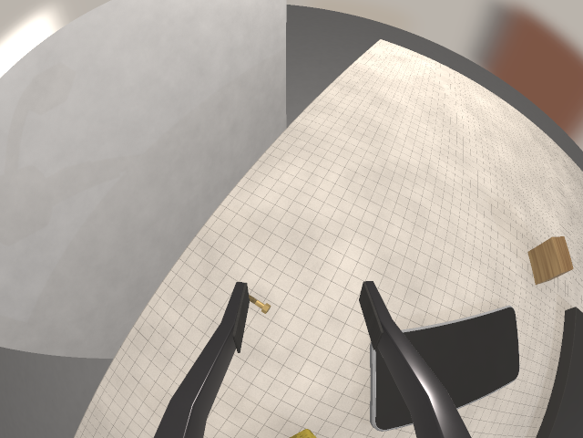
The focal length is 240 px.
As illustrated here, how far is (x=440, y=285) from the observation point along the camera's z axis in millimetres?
163

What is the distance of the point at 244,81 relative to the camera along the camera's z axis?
523mm

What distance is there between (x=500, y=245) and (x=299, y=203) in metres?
0.219

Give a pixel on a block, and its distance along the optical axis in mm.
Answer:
(548, 258), 140 mm

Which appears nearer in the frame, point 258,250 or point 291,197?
point 258,250

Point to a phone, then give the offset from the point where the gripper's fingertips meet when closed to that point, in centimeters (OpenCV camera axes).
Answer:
(455, 360), offset (11.7, 6.6, -0.3)

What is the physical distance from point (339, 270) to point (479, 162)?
0.808 ft

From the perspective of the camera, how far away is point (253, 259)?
0.572 feet

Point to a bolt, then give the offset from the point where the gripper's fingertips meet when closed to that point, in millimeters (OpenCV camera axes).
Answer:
(260,304), offset (-29, 17, 25)

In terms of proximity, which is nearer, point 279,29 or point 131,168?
point 131,168

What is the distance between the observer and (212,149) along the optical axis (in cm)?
55.7

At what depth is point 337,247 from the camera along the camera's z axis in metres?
0.180

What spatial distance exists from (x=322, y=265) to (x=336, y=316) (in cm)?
3.9

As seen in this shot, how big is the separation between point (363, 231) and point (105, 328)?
0.629 meters

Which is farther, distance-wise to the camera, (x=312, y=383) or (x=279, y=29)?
(x=279, y=29)

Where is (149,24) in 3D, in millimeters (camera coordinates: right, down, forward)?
(-220, -302, 230)

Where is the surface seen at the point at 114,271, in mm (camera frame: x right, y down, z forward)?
(-387, 114, 406)

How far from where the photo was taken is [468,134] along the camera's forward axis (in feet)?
0.857

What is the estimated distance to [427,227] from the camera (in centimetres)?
18.9

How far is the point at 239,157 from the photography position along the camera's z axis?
68.9 cm
